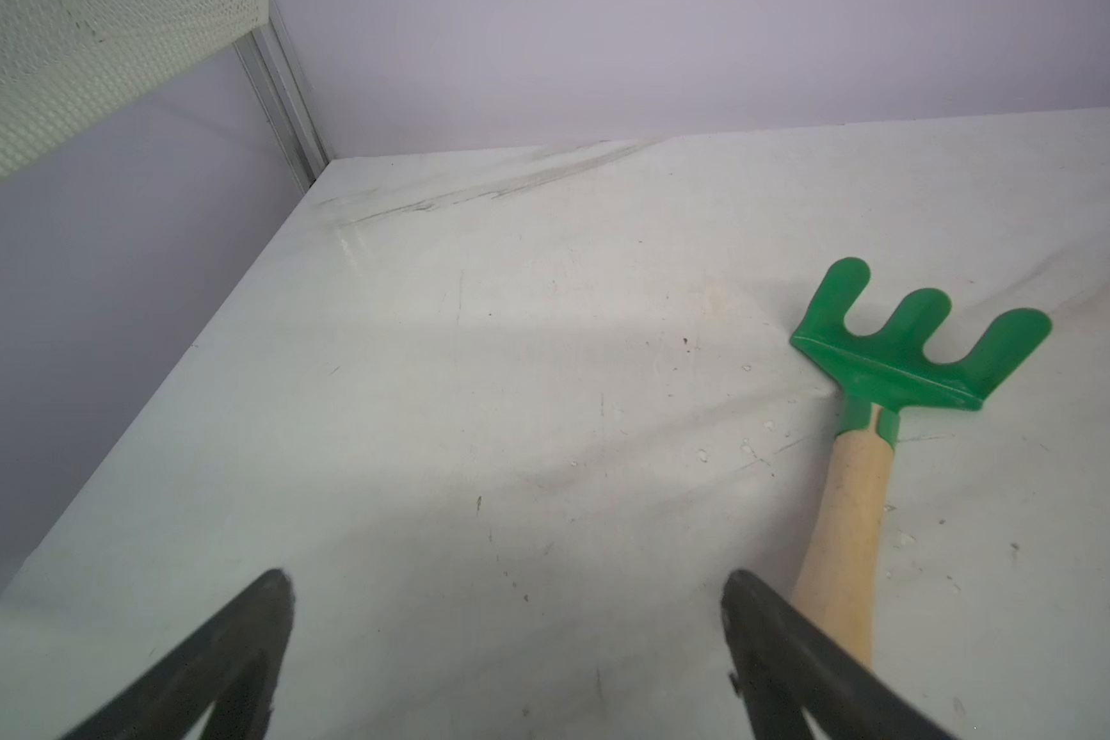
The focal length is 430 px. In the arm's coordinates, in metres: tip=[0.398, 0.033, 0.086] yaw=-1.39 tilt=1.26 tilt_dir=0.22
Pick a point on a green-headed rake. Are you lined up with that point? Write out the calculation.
Green-headed rake: pixel (851, 490)
Spot straight below the gripper: (538, 668)
Gap right in the image ≈ 0.110 m
Gap up in the image ≈ 0.041 m
Image right, in the arm's axes = (cos(yaw), sin(yaw)) = (cos(-1.39), sin(-1.39)) = (0.180, -0.984)
Image up, in the arm's axes = (-sin(yaw), cos(yaw)) = (0.984, 0.180)
Move = gap right × image right + gap up × image up = 0.110 × (0.180, -0.984) + 0.041 × (0.984, 0.180) = (0.060, -0.101) m
New position = tip + move = (0.398, 0.033) + (0.060, -0.101) = (0.458, -0.068) m
Distance to move = √(0.060² + (-0.101)²) = 0.117 m
Lined up (within 0.02 m)? 0.117 ≥ 0.02, so no
